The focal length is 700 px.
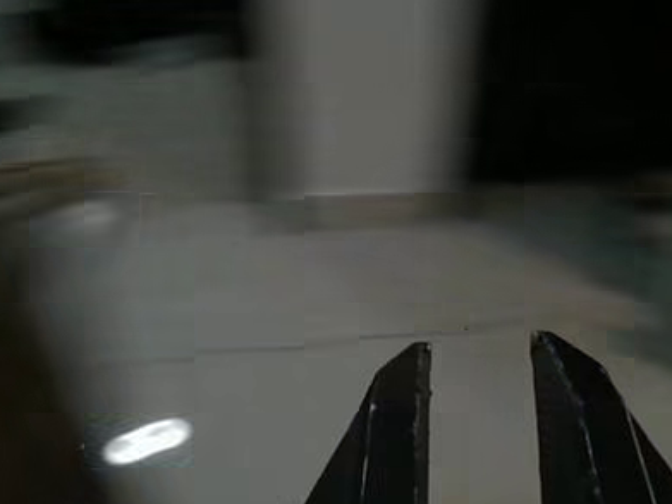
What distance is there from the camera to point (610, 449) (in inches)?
2.95

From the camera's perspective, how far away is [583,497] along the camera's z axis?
0.237 feet

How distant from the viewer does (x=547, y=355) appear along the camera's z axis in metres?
0.097

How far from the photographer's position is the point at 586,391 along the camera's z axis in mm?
85

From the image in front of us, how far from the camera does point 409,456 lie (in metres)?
0.078

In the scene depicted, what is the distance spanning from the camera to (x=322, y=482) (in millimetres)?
82

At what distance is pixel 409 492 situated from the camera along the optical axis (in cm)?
7.3

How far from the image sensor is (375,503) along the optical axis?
0.072m

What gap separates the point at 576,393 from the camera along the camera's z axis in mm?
84
